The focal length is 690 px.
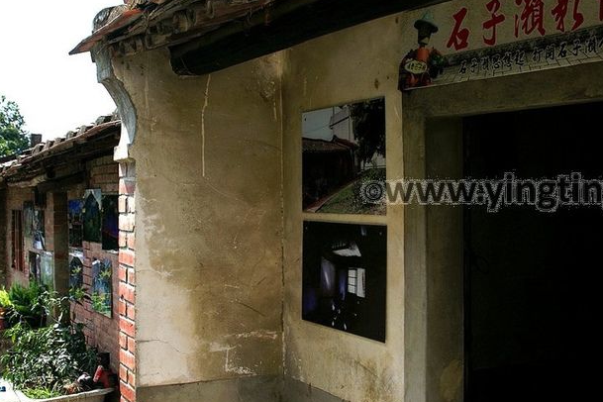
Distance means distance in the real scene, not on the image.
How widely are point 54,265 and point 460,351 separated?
7.46 m

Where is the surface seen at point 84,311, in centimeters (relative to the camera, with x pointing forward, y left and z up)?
(839, 268, -136)

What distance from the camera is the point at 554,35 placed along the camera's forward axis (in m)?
2.65

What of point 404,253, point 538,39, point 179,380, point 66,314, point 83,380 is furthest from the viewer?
point 66,314

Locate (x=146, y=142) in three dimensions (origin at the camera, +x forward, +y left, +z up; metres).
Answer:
(4.00, 0.92, 0.35)

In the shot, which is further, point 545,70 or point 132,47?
point 132,47

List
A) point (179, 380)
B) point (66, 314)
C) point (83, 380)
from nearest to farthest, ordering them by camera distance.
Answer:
point (179, 380) → point (83, 380) → point (66, 314)

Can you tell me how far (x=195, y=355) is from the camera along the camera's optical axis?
4161 millimetres

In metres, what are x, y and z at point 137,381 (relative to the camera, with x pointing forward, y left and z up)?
(3.96, 0.95, -1.05)

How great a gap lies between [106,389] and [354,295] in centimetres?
418

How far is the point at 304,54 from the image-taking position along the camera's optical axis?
4.20 metres

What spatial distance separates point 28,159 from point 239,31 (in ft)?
18.0

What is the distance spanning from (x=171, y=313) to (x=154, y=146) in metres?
1.00

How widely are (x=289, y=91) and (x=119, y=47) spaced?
1.12 m

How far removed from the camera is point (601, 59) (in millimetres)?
2480

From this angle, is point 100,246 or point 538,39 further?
point 100,246

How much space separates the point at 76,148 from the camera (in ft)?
21.8

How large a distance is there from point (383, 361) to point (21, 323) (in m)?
6.73

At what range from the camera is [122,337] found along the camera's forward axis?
13.7 feet

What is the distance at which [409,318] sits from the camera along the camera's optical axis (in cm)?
341

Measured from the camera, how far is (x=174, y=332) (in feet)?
13.5

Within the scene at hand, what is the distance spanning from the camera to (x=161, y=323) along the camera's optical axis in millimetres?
4058

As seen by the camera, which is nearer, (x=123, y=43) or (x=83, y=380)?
(x=123, y=43)
